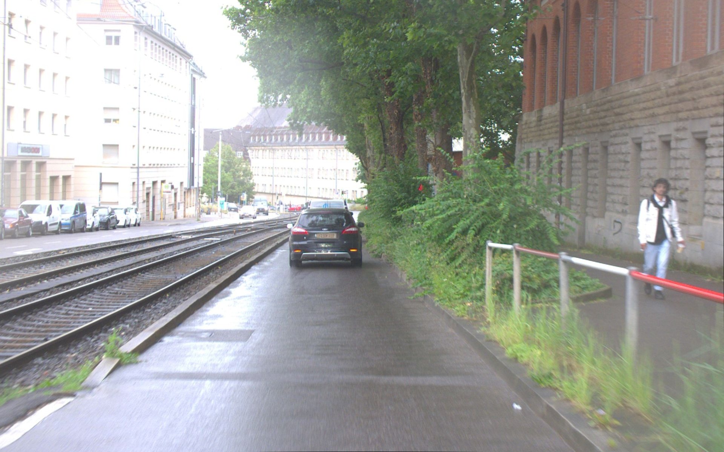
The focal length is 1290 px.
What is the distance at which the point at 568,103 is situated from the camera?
41412mm

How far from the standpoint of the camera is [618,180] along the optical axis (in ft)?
107

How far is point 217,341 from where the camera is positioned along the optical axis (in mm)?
14916

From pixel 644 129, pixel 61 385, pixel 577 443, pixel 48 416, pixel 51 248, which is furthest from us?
pixel 51 248

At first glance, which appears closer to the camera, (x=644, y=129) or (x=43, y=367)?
(x=43, y=367)

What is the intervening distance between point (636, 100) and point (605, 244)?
4666 mm

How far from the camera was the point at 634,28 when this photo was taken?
104 ft

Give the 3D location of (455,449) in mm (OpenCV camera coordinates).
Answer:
(621, 1461, 8340)

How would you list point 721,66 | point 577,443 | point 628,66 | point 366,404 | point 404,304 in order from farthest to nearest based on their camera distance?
1. point 628,66
2. point 721,66
3. point 404,304
4. point 366,404
5. point 577,443

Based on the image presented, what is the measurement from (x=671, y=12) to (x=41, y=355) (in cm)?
1837

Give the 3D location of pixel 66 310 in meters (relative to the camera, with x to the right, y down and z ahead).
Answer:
(-4.45, 1.34, 19.60)

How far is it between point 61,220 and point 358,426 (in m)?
59.5

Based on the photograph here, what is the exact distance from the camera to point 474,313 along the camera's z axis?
16.2 m

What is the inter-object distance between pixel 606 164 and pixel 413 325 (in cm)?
1895

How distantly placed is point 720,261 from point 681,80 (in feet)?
16.4

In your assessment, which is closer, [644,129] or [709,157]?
[709,157]

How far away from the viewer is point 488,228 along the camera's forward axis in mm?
20514

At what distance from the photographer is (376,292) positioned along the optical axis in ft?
73.1

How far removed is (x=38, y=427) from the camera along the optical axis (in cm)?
881

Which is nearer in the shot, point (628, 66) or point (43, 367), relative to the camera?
point (43, 367)

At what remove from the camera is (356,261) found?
31329mm

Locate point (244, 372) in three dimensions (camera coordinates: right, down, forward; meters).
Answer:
(-1.05, 1.37, 11.80)

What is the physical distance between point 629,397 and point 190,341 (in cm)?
706
